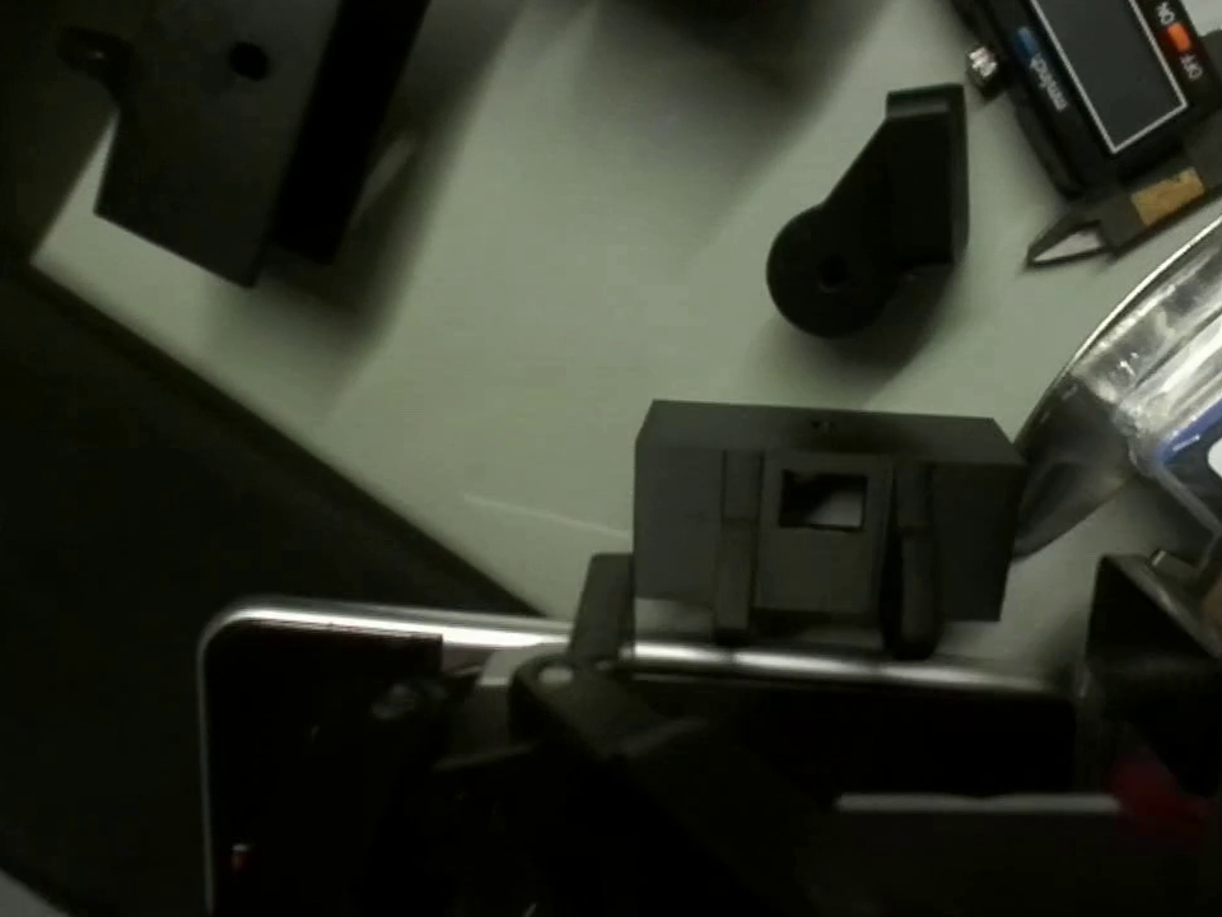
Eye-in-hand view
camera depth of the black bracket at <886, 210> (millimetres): 163
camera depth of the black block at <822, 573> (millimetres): 159
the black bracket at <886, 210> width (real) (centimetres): 2.5
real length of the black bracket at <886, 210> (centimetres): 4.5
